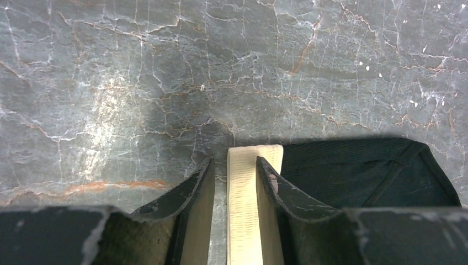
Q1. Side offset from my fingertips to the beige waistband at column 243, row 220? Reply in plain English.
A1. That's 0.5 centimeters right.

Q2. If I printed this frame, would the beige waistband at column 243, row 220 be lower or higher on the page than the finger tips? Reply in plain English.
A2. In the frame, the beige waistband at column 243, row 220 appears lower than the finger tips.

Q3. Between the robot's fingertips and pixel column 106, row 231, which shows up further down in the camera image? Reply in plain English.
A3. In the camera image, pixel column 106, row 231 appears further down.

